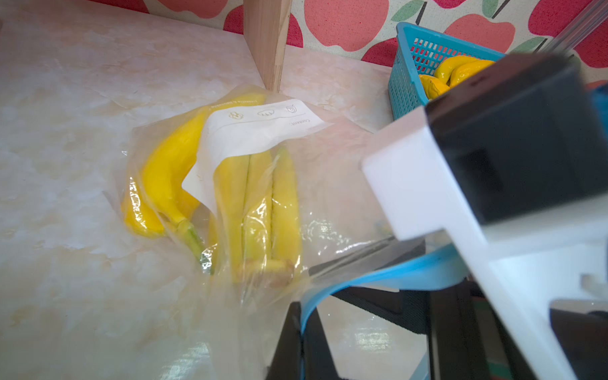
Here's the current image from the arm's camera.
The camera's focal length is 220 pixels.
How far is the spot at (160, 326) from me, looking through this camera (cm)?

20

What's the 3D distance the spot at (160, 326) to the spot at (324, 364) (cm)?

20

Can you tell how far the spot at (236, 42) is from the camera (cm)?

46

closer one? the spot at (320, 369) / the spot at (67, 91)

spot at (320, 369)

Could you estimate how far the spot at (106, 114) is from the camera (cm)?

30

what depth is the spot at (324, 364) at
In cm, please.

6

i need the depth for the spot at (54, 182)
In cm, please.

24

